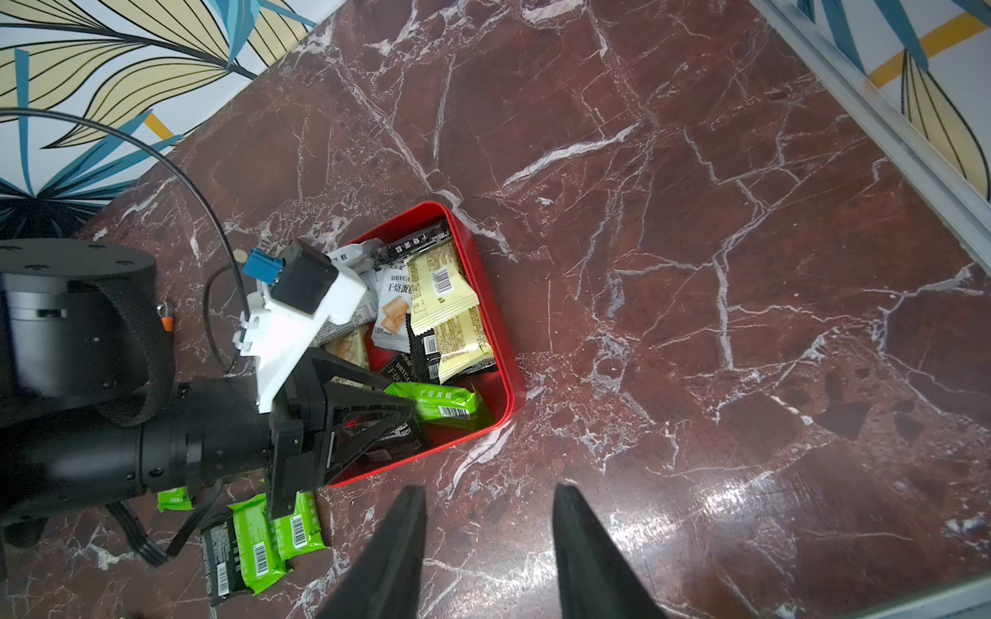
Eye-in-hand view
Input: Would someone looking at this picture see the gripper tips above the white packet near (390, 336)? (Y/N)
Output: N.
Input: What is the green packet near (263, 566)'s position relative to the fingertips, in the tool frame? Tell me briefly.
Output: Should be 22.4cm left, 28.4cm down and 13.7cm forward.
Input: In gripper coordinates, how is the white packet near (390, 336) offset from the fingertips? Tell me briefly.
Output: You'd move 9.1cm left, 8.1cm down and 21.2cm forward.
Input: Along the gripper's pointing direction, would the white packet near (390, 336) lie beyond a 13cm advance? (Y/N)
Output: Y
